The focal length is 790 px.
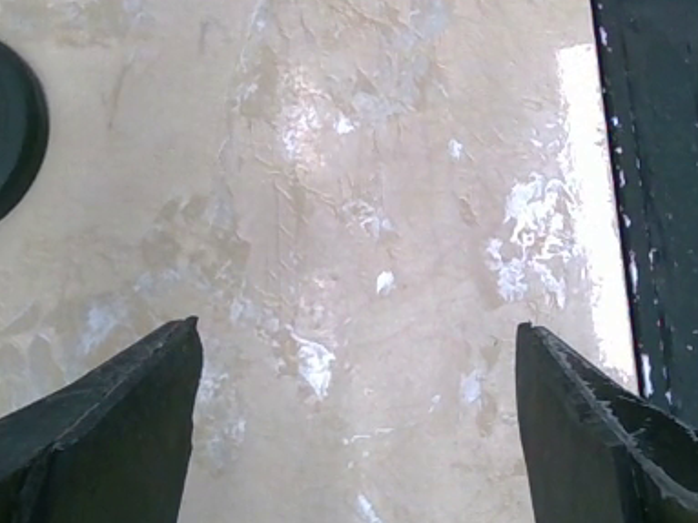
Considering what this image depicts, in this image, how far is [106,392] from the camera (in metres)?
0.109

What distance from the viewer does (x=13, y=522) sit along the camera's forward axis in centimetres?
7.7

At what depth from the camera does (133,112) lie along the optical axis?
38.3 centimetres

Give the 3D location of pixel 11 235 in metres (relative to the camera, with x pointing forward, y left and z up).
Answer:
(0.379, 0.158, 0.013)

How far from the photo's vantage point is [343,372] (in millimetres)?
352

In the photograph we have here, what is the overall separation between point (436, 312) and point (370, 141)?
3.40 inches

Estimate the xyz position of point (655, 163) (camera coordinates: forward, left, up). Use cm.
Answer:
(34.9, -14.1, 4.5)

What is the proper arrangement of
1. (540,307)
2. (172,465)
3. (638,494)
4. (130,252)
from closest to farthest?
(638,494) → (172,465) → (540,307) → (130,252)

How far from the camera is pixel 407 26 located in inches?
14.80

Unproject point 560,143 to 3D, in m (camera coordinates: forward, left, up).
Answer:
(0.359, -0.099, 0.055)

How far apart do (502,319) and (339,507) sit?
0.107 meters

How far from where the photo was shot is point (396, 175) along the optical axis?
1.195ft

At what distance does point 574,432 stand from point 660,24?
31.4 centimetres

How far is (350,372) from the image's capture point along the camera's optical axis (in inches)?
13.84

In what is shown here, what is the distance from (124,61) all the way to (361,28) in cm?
11.8

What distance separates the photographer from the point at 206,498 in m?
0.349

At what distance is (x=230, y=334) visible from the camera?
1.182 ft

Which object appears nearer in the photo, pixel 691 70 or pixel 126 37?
pixel 691 70

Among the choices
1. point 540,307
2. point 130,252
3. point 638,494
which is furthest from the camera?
point 130,252

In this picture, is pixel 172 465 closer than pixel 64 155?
Yes

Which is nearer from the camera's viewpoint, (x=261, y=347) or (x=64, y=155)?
(x=261, y=347)

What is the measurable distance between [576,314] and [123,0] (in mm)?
269

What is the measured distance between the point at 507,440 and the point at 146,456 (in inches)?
9.76
